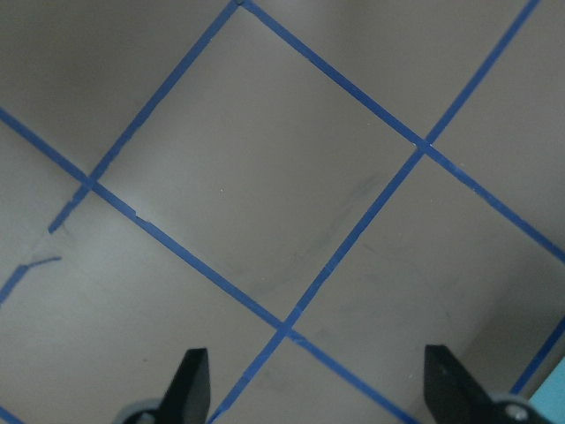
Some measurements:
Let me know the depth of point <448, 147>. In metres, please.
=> 0.431 m
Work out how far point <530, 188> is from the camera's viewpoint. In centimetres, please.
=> 43.5 cm
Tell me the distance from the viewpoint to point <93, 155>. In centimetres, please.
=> 41.5 cm
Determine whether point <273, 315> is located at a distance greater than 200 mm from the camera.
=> yes
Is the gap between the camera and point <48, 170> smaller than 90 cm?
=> yes
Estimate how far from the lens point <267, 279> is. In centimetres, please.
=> 42.4 cm
